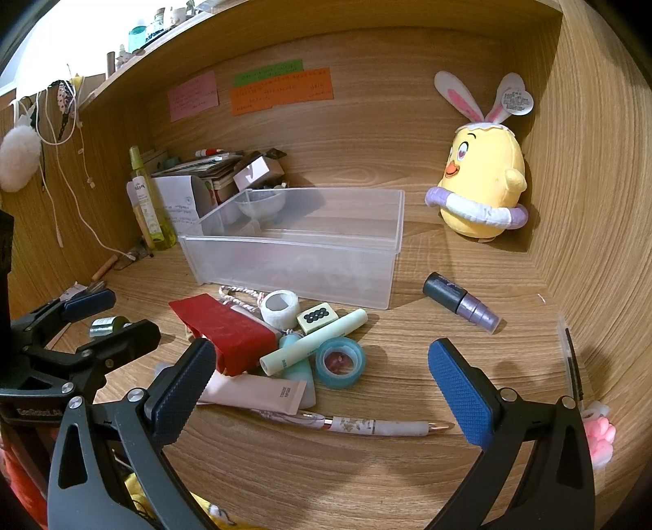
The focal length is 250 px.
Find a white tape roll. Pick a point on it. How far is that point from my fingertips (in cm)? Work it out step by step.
Where the fingertips would meet: pixel (323, 339), depth ≈ 12.9 cm
White tape roll: pixel (279, 305), depth ≈ 25.0 cm
Forward = object depth - fingertip depth = 25.0 - 12.9 = 12.1 cm
Right of the fingertips ≈ -4.4 cm
Down from the fingertips ≈ -0.1 cm
Distance = √(forward² + right² + down²) = √(12.1² + (-4.4)² + (-0.1)²) = 12.9 cm
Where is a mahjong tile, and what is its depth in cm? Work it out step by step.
Pixel: (318, 316)
Edge pixels: (300, 325), (332, 309)
Size in pixels = √((332 - 300)² + (325 - 309)²) = 36 px
Actual size ≈ 3.5 cm
Distance = focal length · actual size / size in pixels = 250 · 3.5 / 36 = 24.3 cm
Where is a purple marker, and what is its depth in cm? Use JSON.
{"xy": [460, 301], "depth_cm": 21.5}
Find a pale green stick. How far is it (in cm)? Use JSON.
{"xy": [314, 342], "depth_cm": 19.9}
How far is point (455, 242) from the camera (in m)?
0.34
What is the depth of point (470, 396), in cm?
6.7
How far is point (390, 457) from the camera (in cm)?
13.1
